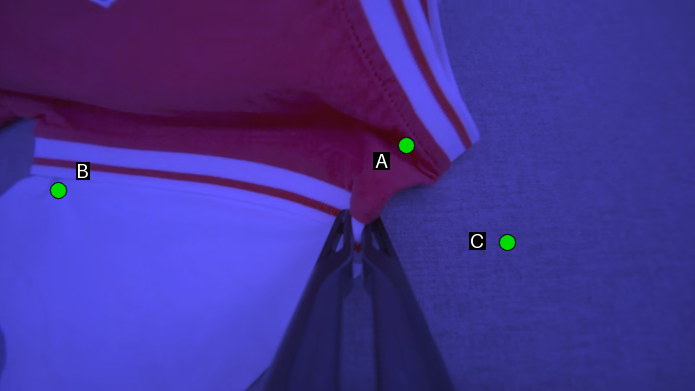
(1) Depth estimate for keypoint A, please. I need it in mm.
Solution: Approx. 105 millimetres
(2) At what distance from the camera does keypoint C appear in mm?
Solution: Approx. 105 millimetres
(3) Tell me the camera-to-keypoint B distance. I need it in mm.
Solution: Approx. 113 millimetres
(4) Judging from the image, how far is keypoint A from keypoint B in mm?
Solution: Approx. 153 millimetres
